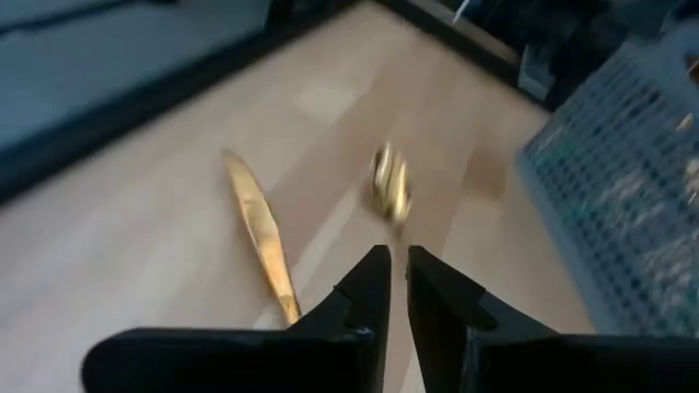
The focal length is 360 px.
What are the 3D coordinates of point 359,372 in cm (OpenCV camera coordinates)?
(0.1, 1.9, 3.8)

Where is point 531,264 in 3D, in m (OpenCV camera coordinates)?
(0.169, 0.063, 0.325)

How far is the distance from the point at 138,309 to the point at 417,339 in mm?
164

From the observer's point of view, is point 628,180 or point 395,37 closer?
point 628,180

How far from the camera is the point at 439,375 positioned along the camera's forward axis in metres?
0.069

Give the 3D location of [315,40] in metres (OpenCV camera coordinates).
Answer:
(-0.041, -0.189, 0.429)

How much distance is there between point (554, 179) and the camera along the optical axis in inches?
14.88

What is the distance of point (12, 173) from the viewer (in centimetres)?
19.3

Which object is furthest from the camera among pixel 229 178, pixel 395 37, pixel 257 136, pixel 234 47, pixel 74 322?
pixel 395 37

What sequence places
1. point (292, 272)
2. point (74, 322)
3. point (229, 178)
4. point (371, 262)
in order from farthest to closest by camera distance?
point (229, 178), point (292, 272), point (74, 322), point (371, 262)

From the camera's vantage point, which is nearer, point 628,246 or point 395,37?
point 628,246

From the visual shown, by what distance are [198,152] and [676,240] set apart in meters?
0.369

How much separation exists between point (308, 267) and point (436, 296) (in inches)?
6.96

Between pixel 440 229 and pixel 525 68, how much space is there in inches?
17.33

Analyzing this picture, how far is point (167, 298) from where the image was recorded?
0.194 metres

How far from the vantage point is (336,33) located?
1.517 ft

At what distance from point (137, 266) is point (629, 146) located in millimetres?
397

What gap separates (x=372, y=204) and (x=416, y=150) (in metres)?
0.103

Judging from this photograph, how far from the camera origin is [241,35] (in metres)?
0.343

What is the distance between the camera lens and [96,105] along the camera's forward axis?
0.233 m

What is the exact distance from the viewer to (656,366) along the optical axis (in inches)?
1.30

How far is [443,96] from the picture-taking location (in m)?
0.470
